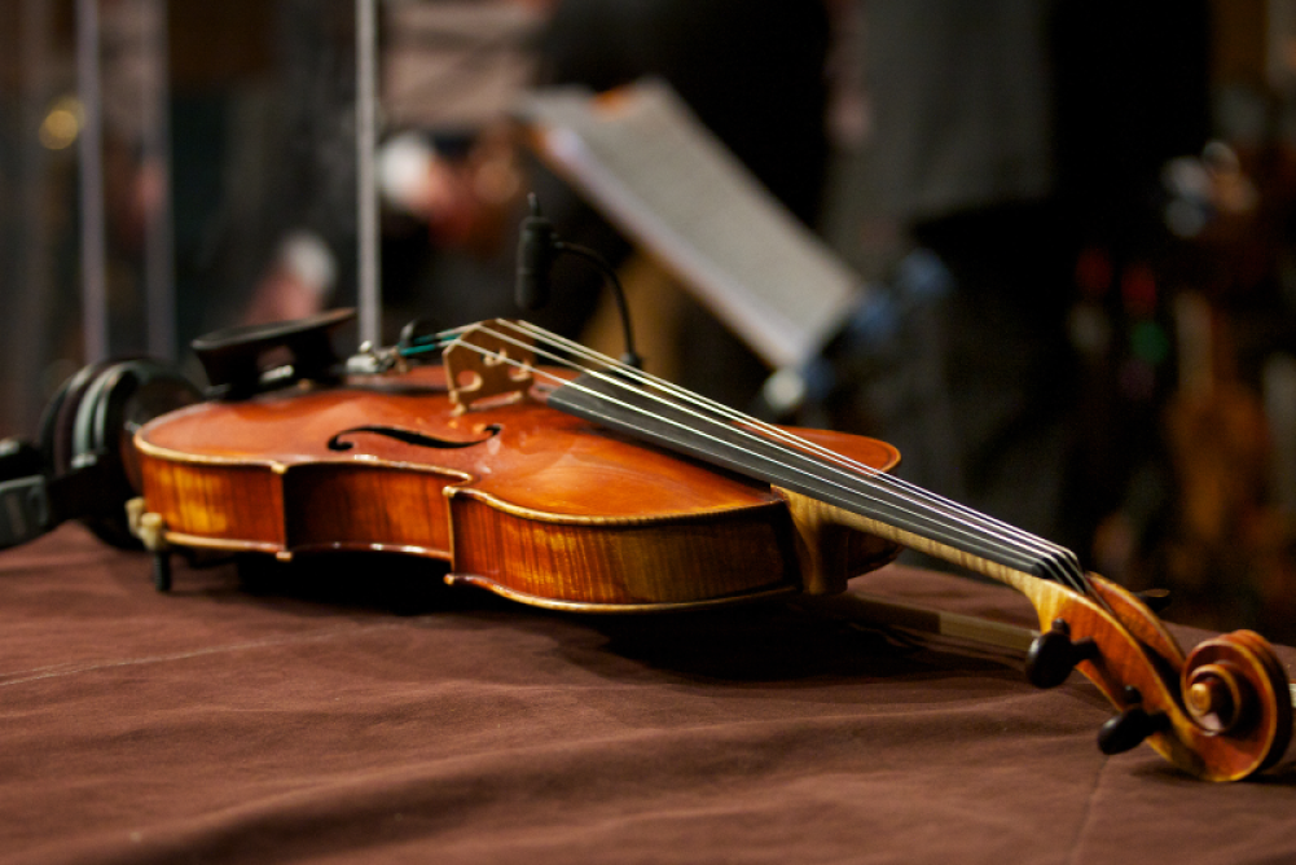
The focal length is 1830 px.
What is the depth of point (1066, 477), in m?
1.192
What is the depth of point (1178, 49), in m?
1.156
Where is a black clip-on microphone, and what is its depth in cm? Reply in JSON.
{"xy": [541, 260], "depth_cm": 86.0}
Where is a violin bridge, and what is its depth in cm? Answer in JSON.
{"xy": [487, 367], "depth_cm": 83.4}
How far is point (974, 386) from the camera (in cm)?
120.0
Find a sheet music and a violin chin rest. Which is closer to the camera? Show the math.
Sheet music: at (697, 213), depth ≈ 118.3 cm
Violin chin rest: at (268, 352), depth ≈ 90.4 cm
Comparison: 90.4 < 118.3
Closer to the camera: violin chin rest
